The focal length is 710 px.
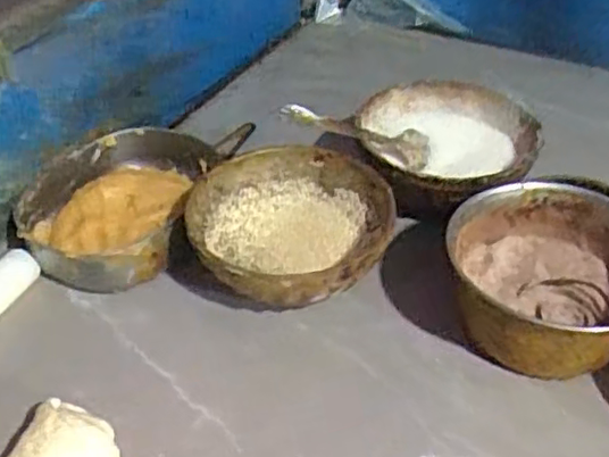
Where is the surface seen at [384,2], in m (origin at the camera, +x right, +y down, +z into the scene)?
(0.100, -0.283, 0.886)

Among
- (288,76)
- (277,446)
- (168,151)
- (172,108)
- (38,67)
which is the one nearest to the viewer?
(277,446)

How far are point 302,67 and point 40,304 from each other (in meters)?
0.436

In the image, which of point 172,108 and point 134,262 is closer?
point 134,262

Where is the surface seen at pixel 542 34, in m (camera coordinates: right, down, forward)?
(0.279, -0.227, 0.831)

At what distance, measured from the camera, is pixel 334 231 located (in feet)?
1.826

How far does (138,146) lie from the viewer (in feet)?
2.122

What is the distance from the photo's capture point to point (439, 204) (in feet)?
1.943

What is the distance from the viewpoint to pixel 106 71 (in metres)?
0.642

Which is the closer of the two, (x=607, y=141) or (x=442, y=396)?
(x=442, y=396)

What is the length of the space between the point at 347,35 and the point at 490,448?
587 millimetres

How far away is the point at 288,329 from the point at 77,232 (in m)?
0.194

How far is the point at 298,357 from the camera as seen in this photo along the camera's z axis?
0.501 meters

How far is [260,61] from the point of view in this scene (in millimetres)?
829

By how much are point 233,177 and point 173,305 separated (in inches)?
4.55

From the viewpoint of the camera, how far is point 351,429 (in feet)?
1.494

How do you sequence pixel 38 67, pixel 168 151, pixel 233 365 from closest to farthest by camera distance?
pixel 233 365, pixel 38 67, pixel 168 151

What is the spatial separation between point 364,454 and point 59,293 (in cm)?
27.1

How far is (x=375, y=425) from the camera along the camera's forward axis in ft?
1.499

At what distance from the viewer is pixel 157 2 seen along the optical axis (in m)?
0.656

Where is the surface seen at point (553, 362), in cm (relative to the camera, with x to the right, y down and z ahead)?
(16.1, 8.6, 45.8)

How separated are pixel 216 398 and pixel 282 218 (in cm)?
16.3
